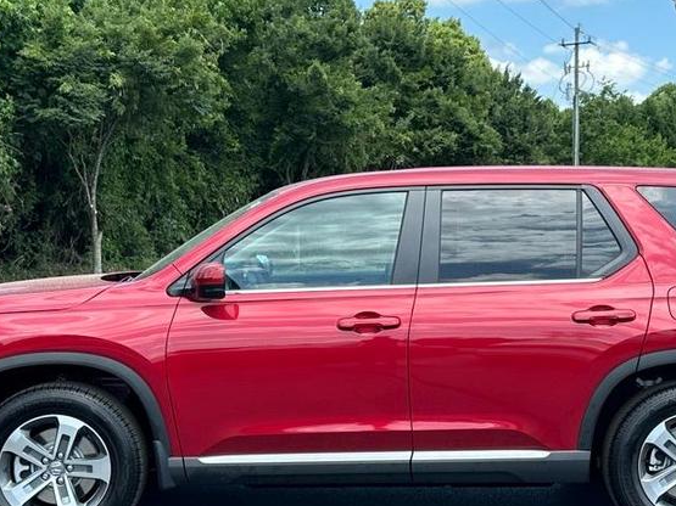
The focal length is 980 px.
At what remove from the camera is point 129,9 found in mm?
24184

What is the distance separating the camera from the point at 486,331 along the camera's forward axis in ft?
14.7

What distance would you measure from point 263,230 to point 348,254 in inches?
17.0

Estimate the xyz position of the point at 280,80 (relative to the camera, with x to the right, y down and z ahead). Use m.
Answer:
(-1.78, -5.40, 31.14)

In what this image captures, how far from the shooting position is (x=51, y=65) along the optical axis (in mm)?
22082

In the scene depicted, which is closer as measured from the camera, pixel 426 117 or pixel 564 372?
pixel 564 372

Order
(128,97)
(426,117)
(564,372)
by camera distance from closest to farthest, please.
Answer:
(564,372)
(128,97)
(426,117)

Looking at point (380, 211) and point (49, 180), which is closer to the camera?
point (380, 211)

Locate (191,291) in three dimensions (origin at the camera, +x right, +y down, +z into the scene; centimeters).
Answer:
(-68, 18, 460)

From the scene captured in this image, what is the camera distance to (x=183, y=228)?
30441 millimetres

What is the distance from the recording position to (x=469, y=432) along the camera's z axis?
14.8 feet

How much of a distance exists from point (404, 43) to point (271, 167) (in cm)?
1080

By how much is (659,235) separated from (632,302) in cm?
40

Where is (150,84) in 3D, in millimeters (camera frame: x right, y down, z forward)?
(-4350, -3913, 23232)

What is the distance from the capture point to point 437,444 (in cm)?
453

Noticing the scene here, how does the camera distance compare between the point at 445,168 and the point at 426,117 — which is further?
the point at 426,117

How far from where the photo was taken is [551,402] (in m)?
4.50

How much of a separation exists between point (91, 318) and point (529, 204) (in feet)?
7.09

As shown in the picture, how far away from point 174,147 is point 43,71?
23.2 feet

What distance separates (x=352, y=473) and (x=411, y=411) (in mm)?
404

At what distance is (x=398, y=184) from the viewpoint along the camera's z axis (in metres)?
4.83

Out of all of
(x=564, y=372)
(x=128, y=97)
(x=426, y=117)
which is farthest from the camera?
(x=426, y=117)

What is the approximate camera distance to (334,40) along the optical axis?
3165 centimetres
